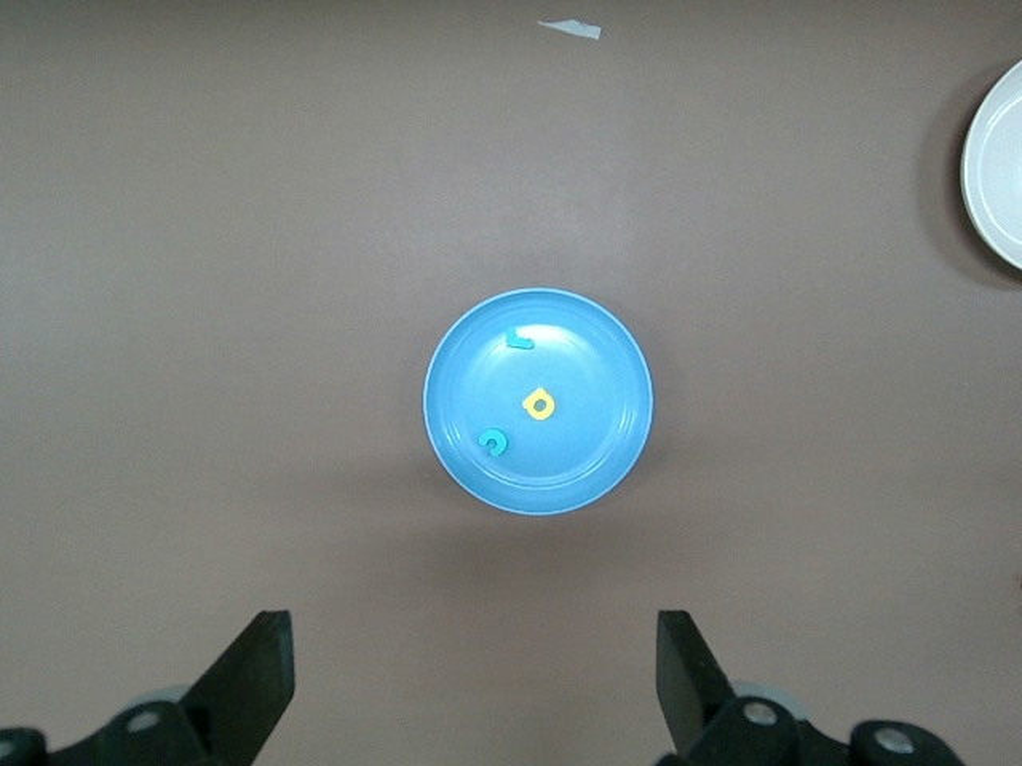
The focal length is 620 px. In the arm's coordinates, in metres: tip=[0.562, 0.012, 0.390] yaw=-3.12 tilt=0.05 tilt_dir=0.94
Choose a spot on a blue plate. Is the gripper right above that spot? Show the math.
Blue plate: pixel (537, 398)
Going straight down, the gripper lands at: (517, 403)
Gap right in the picture ≈ 0.017 m
Gap up in the picture ≈ 0.005 m
Picture right, in the arm's axes = (cos(yaw), sin(yaw)) = (cos(-3.12), sin(-3.12)) = (-1.000, -0.022)
Picture up, in the arm's axes = (-sin(yaw), cos(yaw)) = (0.022, -1.000)
Move = gap right × picture right + gap up × picture up = 0.017 × (-1.000, -0.022) + 0.005 × (0.022, -1.000) = (-0.017, -0.005) m
Goal = tip + move = (0.562, 0.012) + (-0.017, -0.005) = (0.545, 0.007) m
Distance to move = √((-0.017)² + (-0.005)²) = 0.018 m
Lined up (within 0.02 m)? 0.018 < 0.02, so yes
